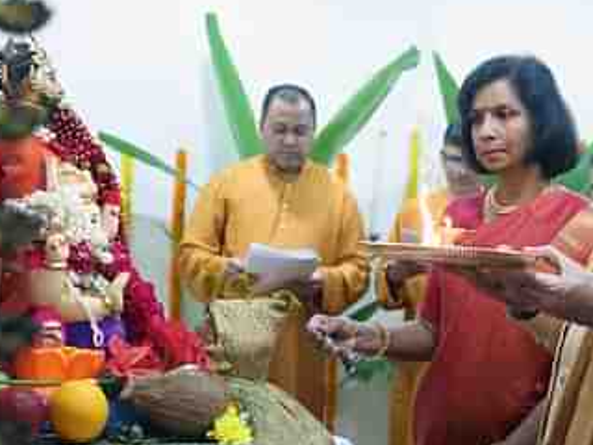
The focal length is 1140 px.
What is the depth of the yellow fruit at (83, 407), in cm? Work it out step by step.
Opposite edges: (80, 379), (80, 444)
Actual size ≈ 8.8 cm
Size in the image = 444 − 379 = 65 px
Depth = focal length × actual size / size in the image = 1140 × 8.8 / 65 = 154.3 cm
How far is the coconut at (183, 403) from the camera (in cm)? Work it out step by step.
Opposite edges: (120, 398), (232, 398)
Actual size ≈ 15.9 cm
Size in the image = 232 − 120 = 112 px
Depth = focal length × actual size / size in the image = 1140 × 15.9 / 112 = 161.8 cm
